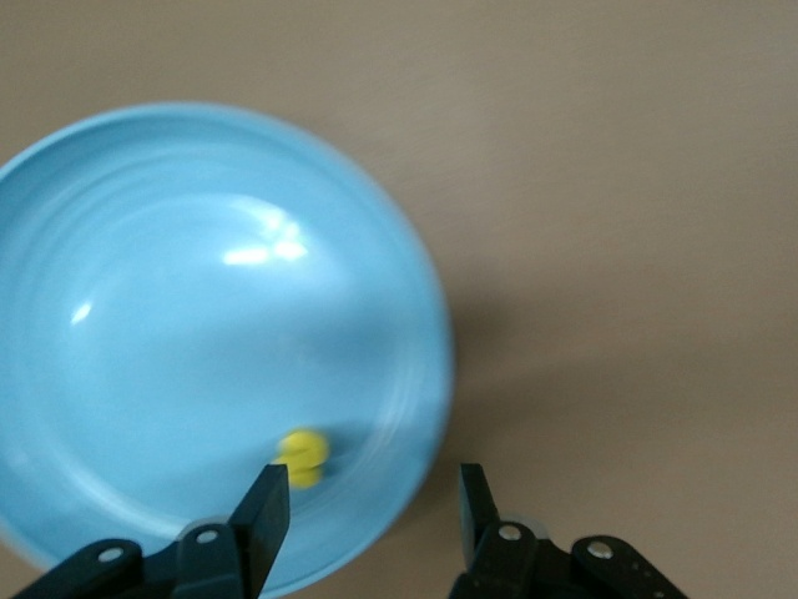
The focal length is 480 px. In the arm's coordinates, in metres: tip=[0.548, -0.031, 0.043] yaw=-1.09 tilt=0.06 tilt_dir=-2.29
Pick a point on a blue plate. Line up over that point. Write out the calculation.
Blue plate: at (217, 290)
Going straight down, the gripper lands at: (376, 439)
Offset right in the picture: about -0.065 m
Offset up in the picture: about 0.063 m
Picture right, in the arm's axes = (cos(yaw), sin(yaw)) = (cos(-1.09), sin(-1.09)) = (0.462, -0.887)
Picture up, in the arm's axes = (-sin(yaw), cos(yaw)) = (0.887, 0.462)
Move = offset right * picture right + offset up * picture up = -0.065 * (0.462, -0.887) + 0.063 * (0.887, 0.462) = (0.026, 0.087) m
Target = tip + move = (0.548, -0.031) + (0.026, 0.087) = (0.574, 0.056) m
Distance to move = sqrt(0.026^2 + 0.087^2) = 0.091 m
Already lined up (within 0.02 m)? 0.091 >= 0.02, so no
